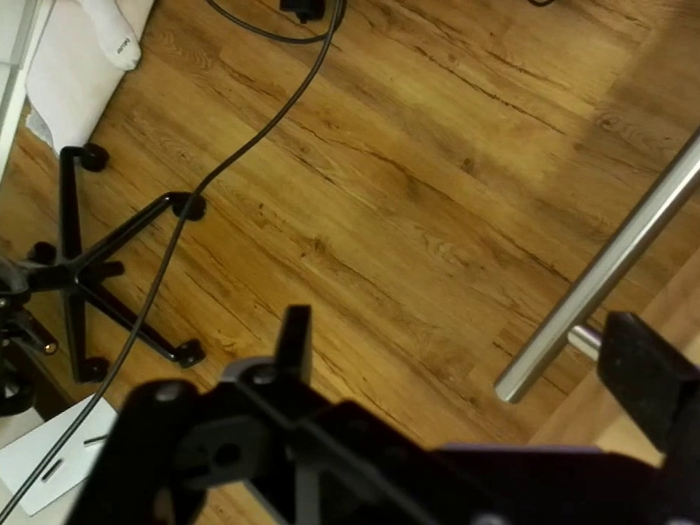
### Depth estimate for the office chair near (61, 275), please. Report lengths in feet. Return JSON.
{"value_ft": 4.6}

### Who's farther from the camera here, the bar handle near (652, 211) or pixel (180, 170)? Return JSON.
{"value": "pixel (180, 170)"}

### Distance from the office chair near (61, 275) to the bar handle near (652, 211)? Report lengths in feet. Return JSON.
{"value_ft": 4.9}

